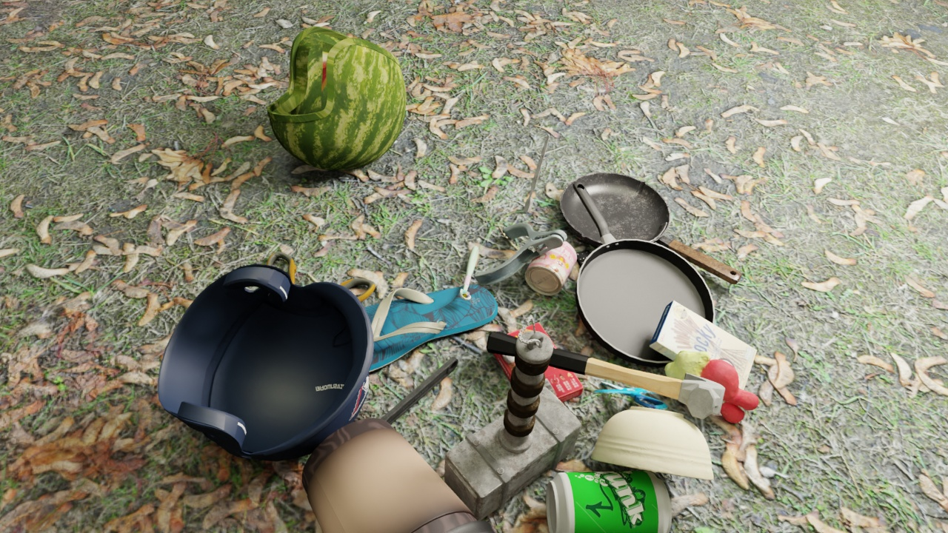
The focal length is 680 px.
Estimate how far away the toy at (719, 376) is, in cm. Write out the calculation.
Endpoints: (679, 353), (753, 409)
Physical size ≈ 13.5 cm
Size in pixels = √((753 - 679)² + (409 - 353)²) = 93 px
Distance from the camera = focal length × physical size / size in pixels = 680 × 13.5 / 93 = 98.7 cm
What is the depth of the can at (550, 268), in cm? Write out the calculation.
Endpoints: (531, 289), (574, 249)
Physical size ≈ 9.8 cm
Size in pixels = √((574 - 531)² + (289 - 249)²) = 59 px
Distance from the camera = focal length × physical size / size in pixels = 680 × 9.8 / 59 = 112.9 cm
